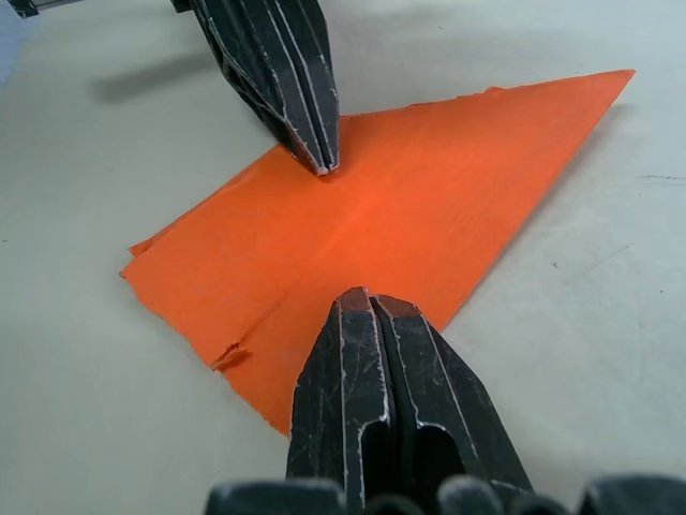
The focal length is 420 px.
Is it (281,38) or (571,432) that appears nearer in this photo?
(571,432)

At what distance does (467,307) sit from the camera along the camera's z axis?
0.329 feet

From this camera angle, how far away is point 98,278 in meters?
0.115

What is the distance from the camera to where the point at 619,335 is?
96 millimetres

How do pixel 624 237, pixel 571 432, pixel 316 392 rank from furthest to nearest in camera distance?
pixel 624 237 > pixel 571 432 > pixel 316 392

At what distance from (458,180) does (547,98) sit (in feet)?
0.140

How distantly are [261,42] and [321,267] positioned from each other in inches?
2.46

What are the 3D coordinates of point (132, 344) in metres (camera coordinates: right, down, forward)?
(-0.052, 0.022, 0.102)

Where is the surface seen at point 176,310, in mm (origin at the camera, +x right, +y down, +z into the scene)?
(-42, 14, 105)

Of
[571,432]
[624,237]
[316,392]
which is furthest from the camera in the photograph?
[624,237]

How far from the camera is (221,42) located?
11.3cm

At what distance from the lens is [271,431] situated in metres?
0.091

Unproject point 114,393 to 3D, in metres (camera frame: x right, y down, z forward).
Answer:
(-0.053, 0.032, 0.097)

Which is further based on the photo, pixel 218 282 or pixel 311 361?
pixel 218 282

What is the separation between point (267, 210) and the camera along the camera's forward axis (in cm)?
12.1

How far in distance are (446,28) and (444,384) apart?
147 mm

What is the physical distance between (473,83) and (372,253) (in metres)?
0.075

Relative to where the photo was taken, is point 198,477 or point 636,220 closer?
point 198,477

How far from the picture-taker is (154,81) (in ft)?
0.537

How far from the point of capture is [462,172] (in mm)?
120

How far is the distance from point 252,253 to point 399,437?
68mm

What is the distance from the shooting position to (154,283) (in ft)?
0.359
